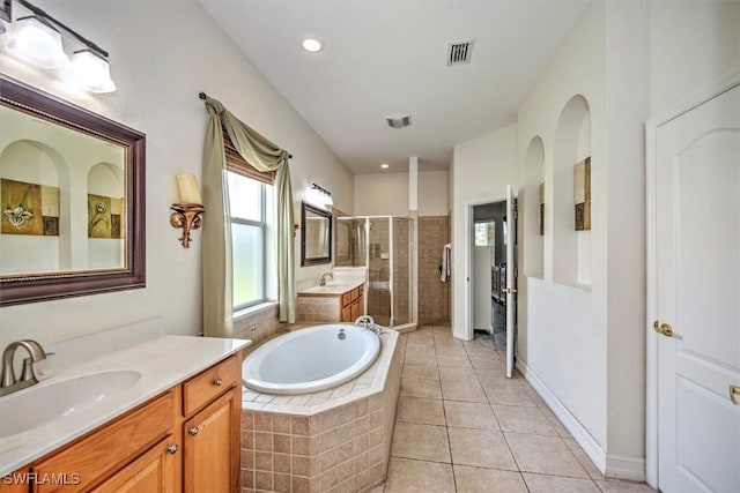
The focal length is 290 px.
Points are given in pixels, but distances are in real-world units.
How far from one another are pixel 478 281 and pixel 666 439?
121 inches

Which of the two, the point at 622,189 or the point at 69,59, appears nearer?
the point at 69,59

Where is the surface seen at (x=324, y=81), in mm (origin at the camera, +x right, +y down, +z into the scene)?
(-404, -1464, 2590)

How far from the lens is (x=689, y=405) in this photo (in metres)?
1.39

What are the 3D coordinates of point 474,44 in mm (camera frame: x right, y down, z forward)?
(761, -1471, 2127)

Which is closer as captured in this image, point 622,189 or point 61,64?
point 61,64

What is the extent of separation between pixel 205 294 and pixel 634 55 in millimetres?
2814

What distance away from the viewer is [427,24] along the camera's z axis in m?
1.94

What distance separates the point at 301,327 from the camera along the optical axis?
2805 mm

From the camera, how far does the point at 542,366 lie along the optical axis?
2545 mm

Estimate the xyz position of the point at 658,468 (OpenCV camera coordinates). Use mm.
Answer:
(1546, 1190, 1568)

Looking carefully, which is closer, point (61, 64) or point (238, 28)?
point (61, 64)

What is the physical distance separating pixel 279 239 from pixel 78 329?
5.15 ft

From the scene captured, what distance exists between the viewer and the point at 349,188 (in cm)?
534

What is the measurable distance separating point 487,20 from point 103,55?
2.10 meters

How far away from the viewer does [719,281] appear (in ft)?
4.17

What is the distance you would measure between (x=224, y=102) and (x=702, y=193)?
2692 millimetres

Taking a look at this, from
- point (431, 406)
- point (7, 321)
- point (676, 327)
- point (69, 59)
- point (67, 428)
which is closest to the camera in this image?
point (67, 428)

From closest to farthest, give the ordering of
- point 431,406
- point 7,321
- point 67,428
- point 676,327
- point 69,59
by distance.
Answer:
point 67,428 < point 7,321 < point 69,59 < point 676,327 < point 431,406

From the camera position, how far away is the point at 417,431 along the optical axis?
6.88 feet

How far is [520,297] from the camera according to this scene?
3139 mm

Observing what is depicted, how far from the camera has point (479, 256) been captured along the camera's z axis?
458cm

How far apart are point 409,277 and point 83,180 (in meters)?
4.07
